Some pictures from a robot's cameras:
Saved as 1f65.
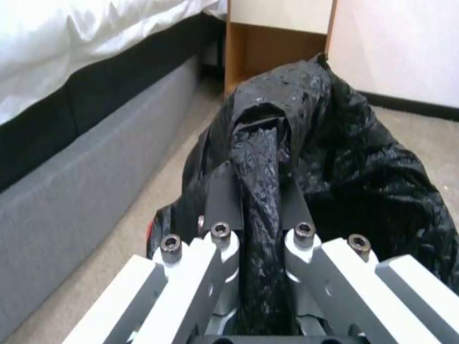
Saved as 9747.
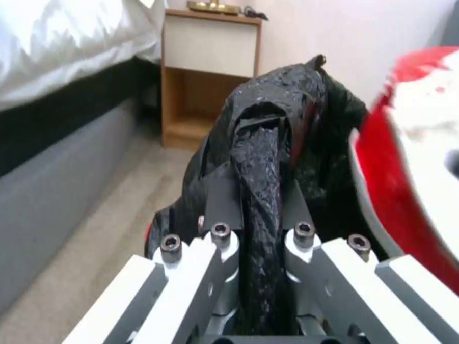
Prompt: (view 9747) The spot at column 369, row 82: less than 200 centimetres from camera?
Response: Yes

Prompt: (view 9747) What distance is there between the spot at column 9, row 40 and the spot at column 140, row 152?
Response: Roughly 67.0 centimetres

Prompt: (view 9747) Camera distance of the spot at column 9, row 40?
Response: Roughly 41.1 centimetres

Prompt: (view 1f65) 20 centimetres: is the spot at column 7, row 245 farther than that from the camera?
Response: Yes

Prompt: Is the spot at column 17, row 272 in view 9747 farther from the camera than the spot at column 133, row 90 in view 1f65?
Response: No

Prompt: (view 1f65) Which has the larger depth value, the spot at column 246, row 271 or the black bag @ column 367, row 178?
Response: The black bag @ column 367, row 178

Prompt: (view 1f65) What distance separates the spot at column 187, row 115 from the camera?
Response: Roughly 104.3 centimetres

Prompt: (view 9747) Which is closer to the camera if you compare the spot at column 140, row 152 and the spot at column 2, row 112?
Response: The spot at column 2, row 112

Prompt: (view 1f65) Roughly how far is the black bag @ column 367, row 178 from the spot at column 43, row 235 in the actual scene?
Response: Roughly 50.3 centimetres

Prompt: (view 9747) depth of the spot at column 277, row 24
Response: Roughly 121.8 centimetres

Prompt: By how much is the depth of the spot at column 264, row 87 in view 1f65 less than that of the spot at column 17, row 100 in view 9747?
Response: 33.0 centimetres

